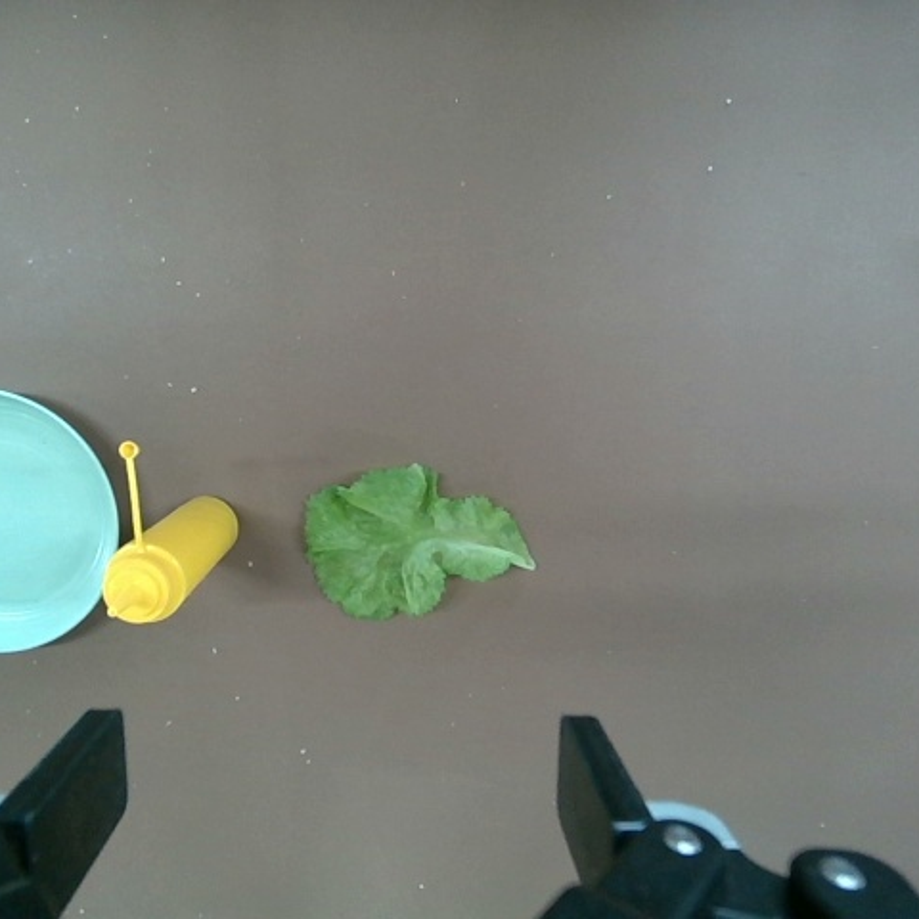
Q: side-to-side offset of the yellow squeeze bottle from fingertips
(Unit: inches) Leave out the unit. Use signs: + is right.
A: -4.8
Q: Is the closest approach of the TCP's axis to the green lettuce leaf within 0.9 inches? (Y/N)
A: N
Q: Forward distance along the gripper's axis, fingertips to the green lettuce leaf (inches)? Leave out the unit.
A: 15.1
